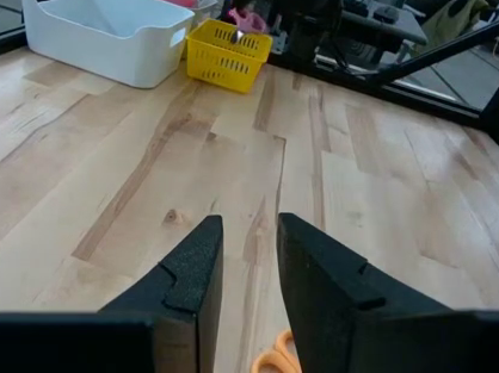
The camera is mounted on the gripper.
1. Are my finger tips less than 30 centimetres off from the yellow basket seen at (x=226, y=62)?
No.
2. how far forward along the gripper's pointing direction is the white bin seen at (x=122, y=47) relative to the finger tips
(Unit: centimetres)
Roughly 37.4 centimetres.
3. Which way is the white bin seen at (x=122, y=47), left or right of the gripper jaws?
Left.
